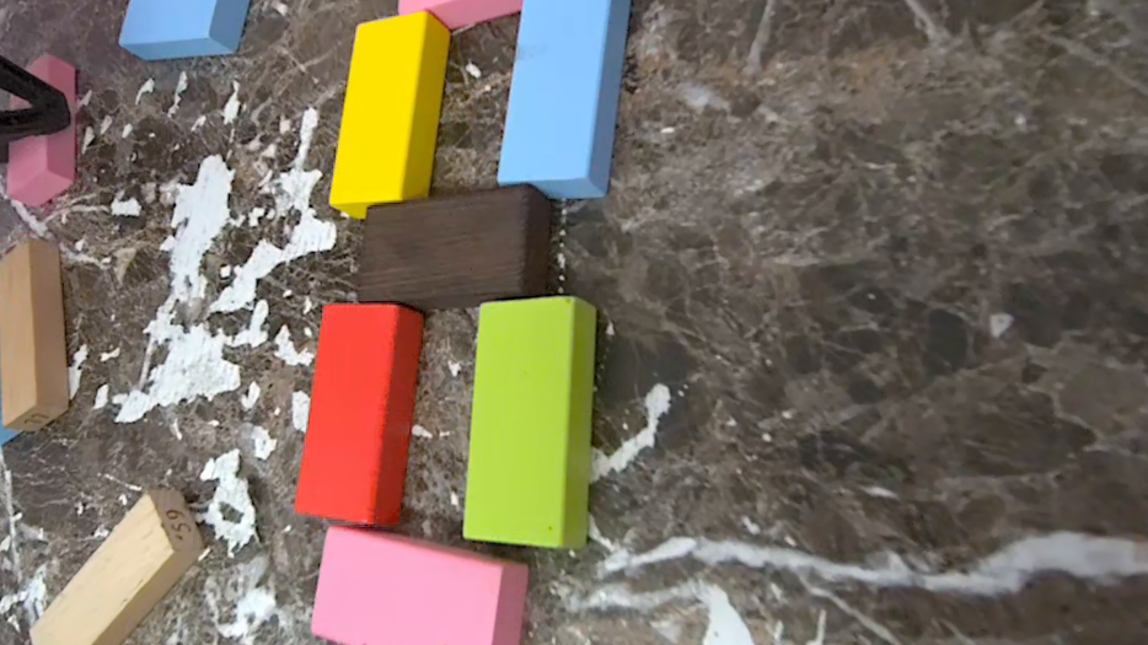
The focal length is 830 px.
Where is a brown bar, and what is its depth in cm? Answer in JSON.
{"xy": [455, 248], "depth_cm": 24.1}
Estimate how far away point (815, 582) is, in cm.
18.7
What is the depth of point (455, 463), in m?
0.243
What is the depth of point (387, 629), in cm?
22.5
